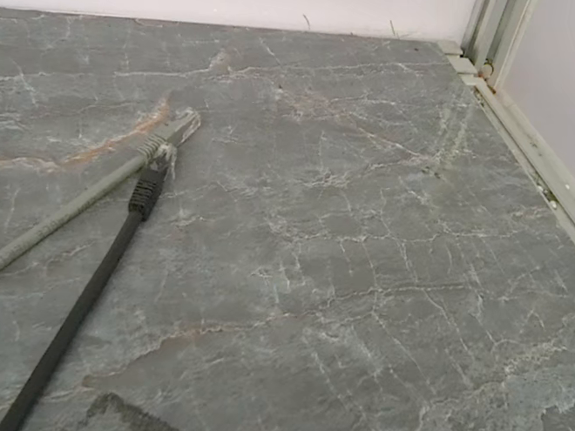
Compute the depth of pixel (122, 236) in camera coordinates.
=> approximately 26.7 cm
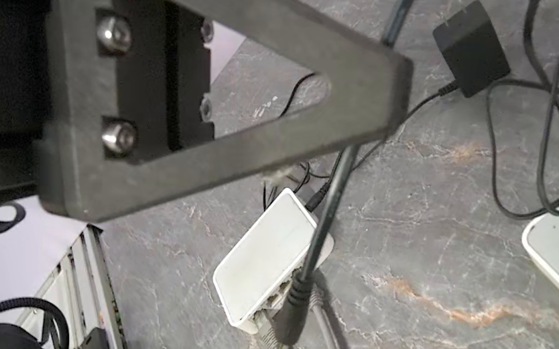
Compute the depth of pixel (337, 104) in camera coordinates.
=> approximately 9.7 cm
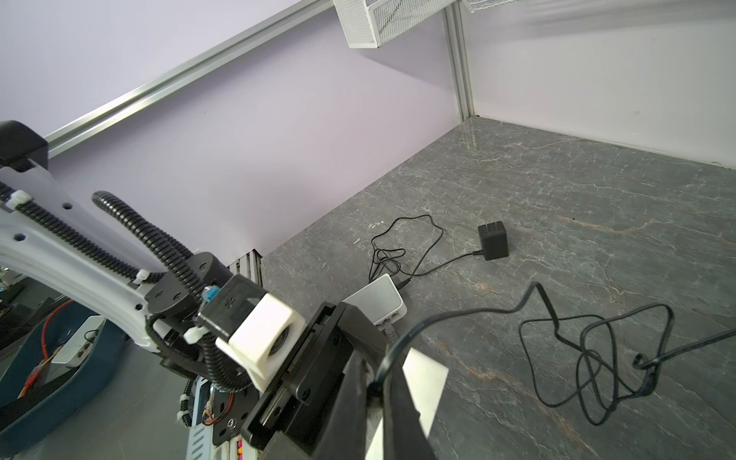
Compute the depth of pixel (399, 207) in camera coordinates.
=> approximately 58.7 cm
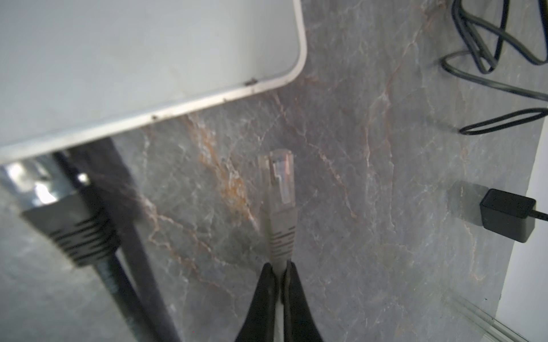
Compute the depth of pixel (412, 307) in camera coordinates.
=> approximately 20.3 cm
